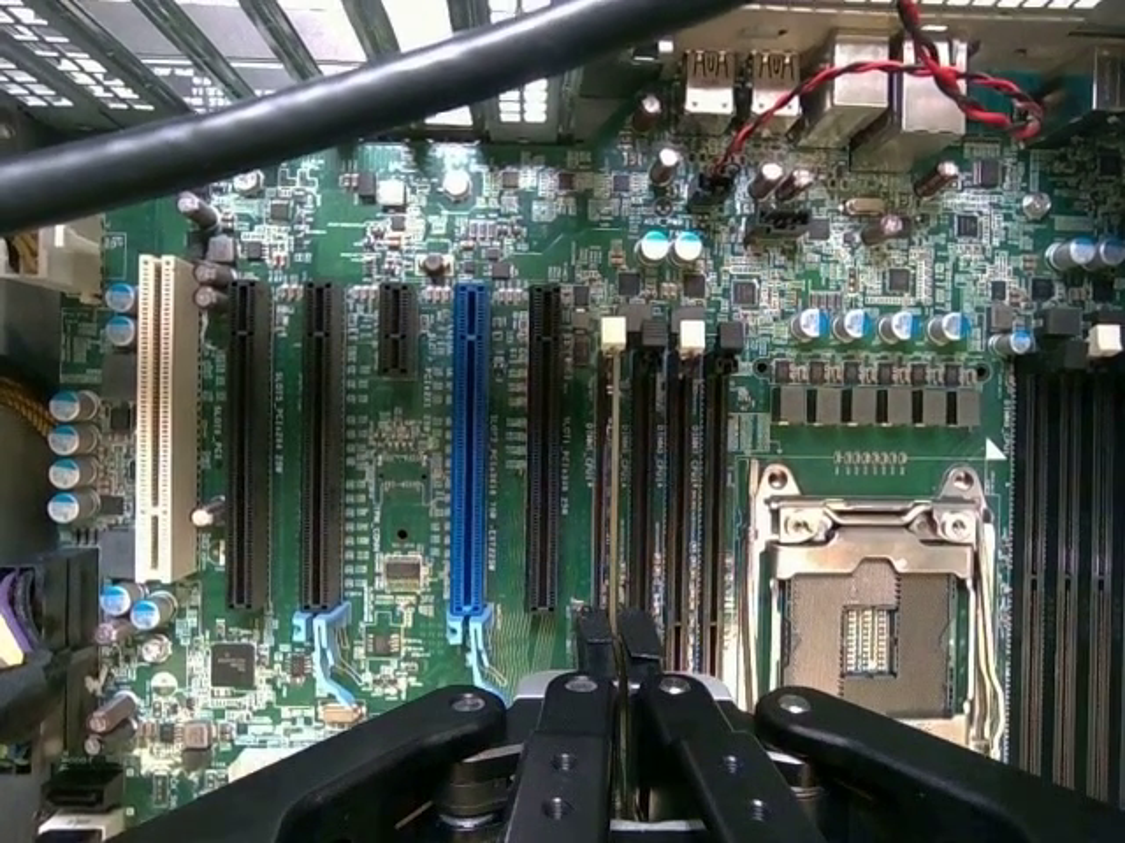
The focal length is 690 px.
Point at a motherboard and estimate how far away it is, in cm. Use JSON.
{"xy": [405, 404], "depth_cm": 19.7}
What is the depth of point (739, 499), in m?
0.200
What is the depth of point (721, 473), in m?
0.198
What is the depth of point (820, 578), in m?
0.199
